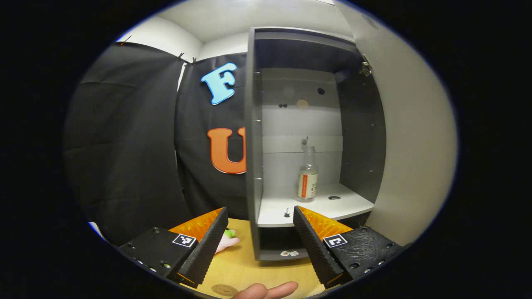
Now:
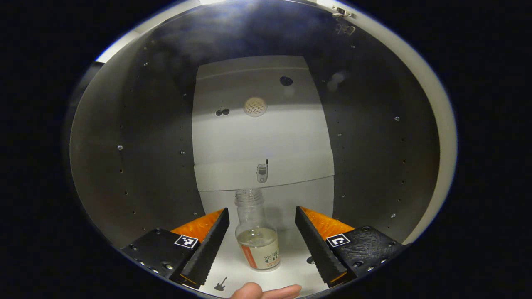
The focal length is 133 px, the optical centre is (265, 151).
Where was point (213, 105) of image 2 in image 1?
[276, 100]
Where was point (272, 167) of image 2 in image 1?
[309, 141]
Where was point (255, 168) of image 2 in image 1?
[300, 141]
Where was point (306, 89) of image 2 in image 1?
[332, 98]
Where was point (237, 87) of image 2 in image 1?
[292, 90]
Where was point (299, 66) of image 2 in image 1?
[329, 81]
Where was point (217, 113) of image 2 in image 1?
[280, 105]
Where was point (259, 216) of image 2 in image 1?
[312, 158]
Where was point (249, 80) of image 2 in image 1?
[299, 87]
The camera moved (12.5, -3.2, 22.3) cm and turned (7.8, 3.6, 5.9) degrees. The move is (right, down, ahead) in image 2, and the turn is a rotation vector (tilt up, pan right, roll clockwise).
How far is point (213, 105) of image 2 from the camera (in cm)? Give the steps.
Match in image 1: (276, 100)
Lens distortion: too large to triangulate
Depth by eye ≈ 30.2 cm
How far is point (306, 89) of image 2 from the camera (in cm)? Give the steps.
Match in image 1: (332, 98)
Lens distortion: too large to triangulate
Depth by eye ≈ 29.9 cm
